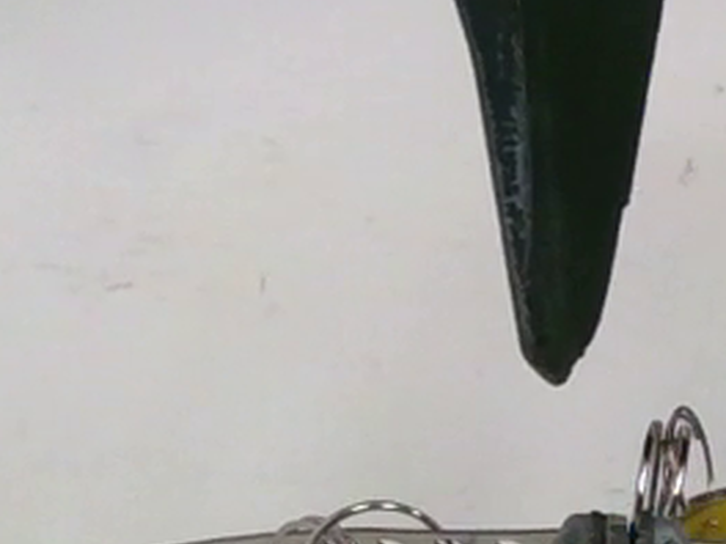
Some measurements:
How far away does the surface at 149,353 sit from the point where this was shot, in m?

0.54 metres.

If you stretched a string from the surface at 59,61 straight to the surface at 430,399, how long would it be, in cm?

34 centimetres.

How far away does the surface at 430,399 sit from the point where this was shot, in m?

0.48 metres.

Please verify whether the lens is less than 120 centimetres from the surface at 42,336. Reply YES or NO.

YES.

